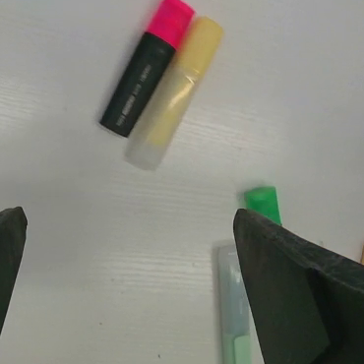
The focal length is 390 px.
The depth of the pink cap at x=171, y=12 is 269 millimeters.
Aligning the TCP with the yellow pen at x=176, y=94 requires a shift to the right.
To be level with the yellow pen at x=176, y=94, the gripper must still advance 138 millimeters.
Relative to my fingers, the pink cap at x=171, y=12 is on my right.
